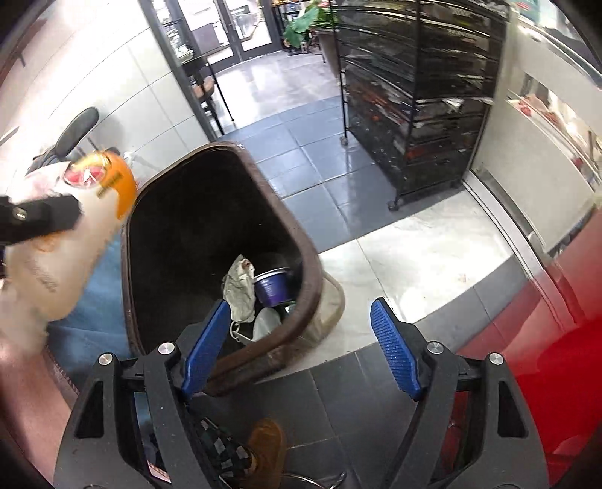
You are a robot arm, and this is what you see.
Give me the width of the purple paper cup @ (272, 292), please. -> Roughly 6.4 cm.
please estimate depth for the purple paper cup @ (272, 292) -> It's about 43.2 cm away.
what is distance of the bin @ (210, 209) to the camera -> 39.0 cm, roughly.
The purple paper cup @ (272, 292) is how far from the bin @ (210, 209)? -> My estimate is 19.4 cm.
